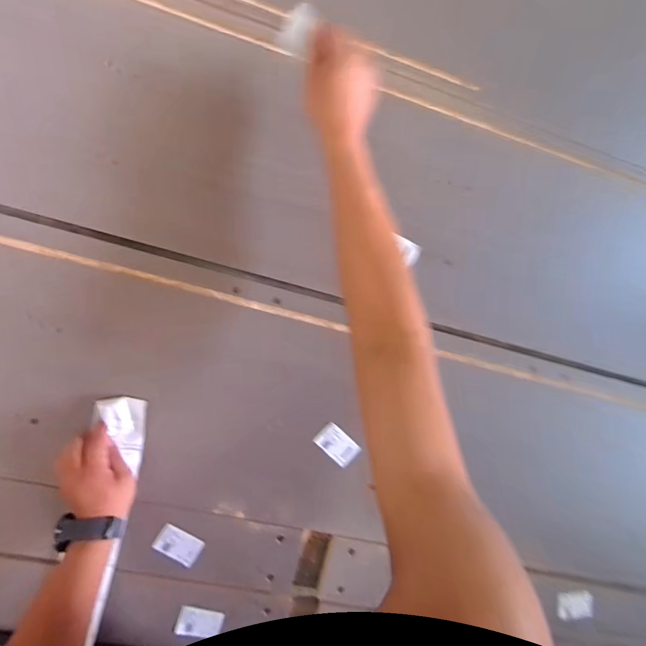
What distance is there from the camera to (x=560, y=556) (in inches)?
41.48

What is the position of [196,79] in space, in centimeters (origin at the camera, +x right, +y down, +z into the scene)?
(-17.7, -34.1, 53.3)

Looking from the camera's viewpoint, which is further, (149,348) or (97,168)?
(149,348)

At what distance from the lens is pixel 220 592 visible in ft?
1.872

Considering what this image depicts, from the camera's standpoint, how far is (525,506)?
1113 mm

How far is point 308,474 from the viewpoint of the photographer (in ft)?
2.121

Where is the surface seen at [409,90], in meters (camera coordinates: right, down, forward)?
(0.128, -0.343, 0.563)

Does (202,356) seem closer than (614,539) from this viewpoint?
Yes

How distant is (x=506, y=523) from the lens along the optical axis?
117.2 cm

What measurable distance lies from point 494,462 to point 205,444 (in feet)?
3.057

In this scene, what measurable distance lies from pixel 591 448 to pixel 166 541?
0.947 metres

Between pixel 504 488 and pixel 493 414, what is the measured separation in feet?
0.750

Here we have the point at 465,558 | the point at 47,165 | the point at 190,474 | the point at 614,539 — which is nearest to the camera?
the point at 465,558

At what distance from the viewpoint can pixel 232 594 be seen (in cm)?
57.2

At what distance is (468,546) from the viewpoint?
27.3 centimetres

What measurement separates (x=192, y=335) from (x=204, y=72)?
0.384 m

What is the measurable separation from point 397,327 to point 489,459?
100.9 centimetres

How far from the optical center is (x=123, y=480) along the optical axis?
495 mm

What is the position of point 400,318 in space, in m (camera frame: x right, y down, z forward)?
(0.077, -0.004, 0.377)

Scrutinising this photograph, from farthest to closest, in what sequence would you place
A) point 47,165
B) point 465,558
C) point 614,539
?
1. point 614,539
2. point 47,165
3. point 465,558

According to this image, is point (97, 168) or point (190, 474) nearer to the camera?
point (97, 168)

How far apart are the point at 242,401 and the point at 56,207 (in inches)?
15.54

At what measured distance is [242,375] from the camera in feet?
2.154
